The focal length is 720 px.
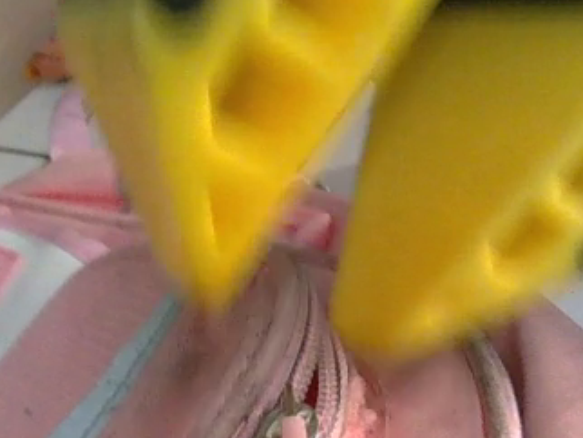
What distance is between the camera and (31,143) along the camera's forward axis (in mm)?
523

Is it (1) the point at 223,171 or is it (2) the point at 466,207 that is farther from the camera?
(2) the point at 466,207

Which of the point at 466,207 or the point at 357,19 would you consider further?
the point at 466,207

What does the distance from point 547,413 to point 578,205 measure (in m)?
0.05

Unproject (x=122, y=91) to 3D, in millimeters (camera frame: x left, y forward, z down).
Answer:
(18, 79, -14)

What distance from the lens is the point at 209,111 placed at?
0.07 metres

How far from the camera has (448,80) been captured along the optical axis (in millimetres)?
108

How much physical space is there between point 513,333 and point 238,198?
0.297ft

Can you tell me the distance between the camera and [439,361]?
0.472 ft

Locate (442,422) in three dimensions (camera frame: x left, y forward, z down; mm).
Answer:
(-29, 133, 39)

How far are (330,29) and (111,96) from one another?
2.6 cm

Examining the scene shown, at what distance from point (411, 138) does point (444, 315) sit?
0.03 m

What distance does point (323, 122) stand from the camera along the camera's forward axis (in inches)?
3.12

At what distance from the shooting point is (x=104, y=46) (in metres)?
0.08

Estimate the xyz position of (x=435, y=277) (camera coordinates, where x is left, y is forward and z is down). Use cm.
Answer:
(-2.1, 10.3, 0.9)

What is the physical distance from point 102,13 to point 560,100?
5.8 cm

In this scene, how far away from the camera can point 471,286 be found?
4.07 inches

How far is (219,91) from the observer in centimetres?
7.8

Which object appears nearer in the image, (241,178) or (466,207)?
(241,178)

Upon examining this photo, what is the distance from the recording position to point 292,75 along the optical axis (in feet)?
0.25
